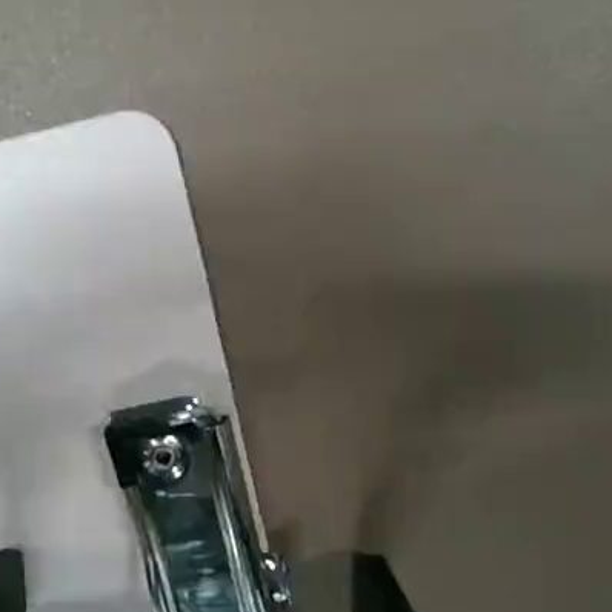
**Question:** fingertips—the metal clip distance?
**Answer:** around 0.019 m

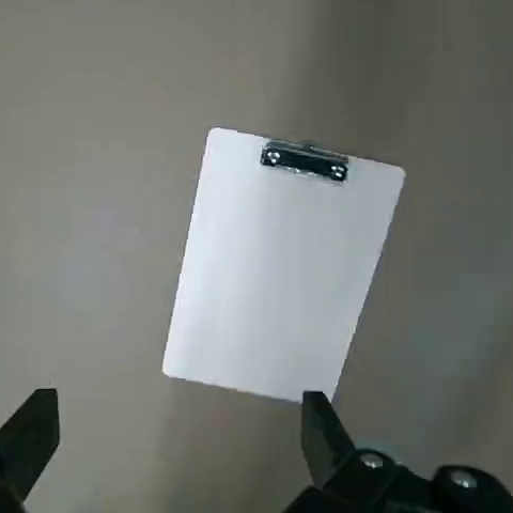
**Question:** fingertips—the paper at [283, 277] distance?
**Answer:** around 0.356 m

